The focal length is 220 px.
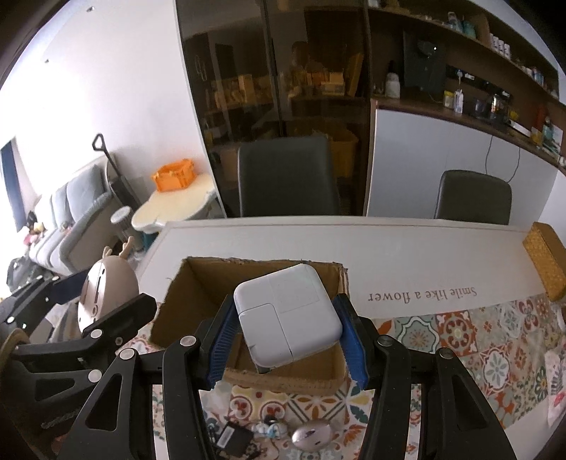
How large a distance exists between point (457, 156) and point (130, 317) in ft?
3.94

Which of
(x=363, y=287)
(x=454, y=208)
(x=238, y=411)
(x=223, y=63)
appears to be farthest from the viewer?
(x=223, y=63)

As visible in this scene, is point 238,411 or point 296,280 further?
point 238,411

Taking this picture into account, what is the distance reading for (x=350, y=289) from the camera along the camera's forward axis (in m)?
0.41

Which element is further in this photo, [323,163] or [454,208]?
[323,163]

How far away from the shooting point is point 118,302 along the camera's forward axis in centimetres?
9.9

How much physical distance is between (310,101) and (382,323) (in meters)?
1.00

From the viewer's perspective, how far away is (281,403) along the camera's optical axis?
274 millimetres

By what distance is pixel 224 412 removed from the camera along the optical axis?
0.26 m

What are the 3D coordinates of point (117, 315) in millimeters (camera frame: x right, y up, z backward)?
(-89, -38, -85)

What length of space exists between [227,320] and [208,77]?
1.18 metres

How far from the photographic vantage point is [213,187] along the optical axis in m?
1.32

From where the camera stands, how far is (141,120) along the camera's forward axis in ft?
3.98

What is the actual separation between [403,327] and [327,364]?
156 millimetres

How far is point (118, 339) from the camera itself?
78 mm

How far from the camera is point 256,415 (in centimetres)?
26.0

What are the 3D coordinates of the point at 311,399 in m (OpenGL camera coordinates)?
(0.038, -0.241, -0.273)

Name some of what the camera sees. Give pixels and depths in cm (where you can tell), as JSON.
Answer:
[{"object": "patterned cloth", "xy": [478, 340]}, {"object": "clock", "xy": [106, 294], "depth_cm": 9.4}, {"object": "black adapter", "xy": [234, 439]}, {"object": "box", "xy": [198, 294], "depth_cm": 33.7}, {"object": "mouse", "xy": [311, 436]}, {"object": "white charger", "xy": [288, 315], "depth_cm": 9.4}]
